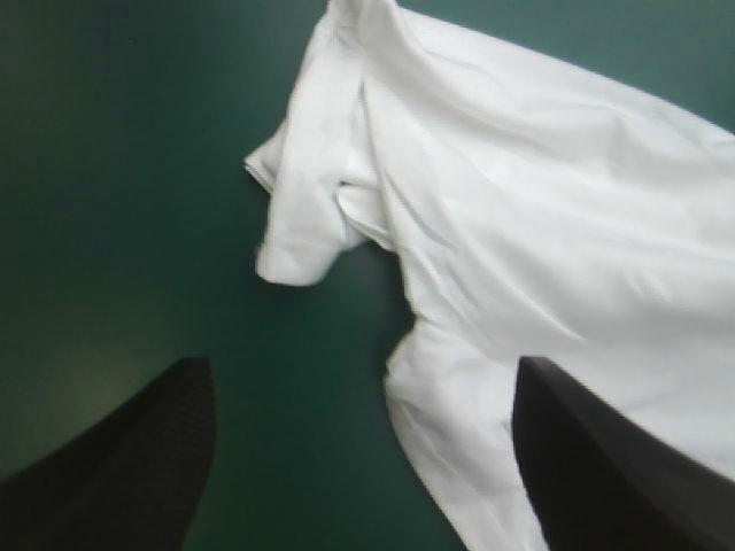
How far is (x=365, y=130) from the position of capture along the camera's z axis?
0.304 m

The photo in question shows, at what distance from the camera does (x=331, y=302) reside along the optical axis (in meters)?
0.304

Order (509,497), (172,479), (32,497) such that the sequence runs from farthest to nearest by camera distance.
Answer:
1. (509,497)
2. (172,479)
3. (32,497)

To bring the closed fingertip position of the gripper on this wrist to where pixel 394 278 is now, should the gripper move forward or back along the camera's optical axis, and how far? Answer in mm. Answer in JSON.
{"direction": "forward", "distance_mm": 185}

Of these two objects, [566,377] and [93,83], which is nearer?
[566,377]

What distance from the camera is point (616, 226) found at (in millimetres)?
307

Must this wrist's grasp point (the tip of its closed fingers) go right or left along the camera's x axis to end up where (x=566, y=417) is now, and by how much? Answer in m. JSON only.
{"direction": "right", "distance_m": 0.032}

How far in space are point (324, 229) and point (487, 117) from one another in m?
0.106

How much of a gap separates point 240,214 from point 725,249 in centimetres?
26.0

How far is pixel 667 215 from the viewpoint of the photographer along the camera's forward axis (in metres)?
0.308

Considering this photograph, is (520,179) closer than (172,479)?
No

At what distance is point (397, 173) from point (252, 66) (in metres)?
0.097

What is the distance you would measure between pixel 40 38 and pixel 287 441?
25.0 centimetres

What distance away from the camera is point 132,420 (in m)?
0.089

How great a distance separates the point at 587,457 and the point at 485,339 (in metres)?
0.218

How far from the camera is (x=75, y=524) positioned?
65 millimetres

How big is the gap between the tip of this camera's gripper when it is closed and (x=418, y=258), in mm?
185

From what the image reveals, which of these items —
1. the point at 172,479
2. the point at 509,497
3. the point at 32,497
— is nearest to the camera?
the point at 32,497

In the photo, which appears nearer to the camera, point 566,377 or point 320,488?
point 566,377

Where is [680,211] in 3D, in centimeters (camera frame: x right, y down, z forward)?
(17.1, -1.9, 30.9)

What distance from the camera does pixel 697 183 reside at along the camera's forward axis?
0.309 m

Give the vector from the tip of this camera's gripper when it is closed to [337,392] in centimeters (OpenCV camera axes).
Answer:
(-1.5, 4.6, 18.3)

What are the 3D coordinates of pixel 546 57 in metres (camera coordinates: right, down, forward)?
(0.099, -0.103, 0.309)

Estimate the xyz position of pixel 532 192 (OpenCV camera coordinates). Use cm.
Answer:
(9.2, -3.0, 30.8)

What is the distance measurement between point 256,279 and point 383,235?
2.81 inches

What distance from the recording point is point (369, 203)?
30.3cm

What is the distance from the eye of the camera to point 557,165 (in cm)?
30.9
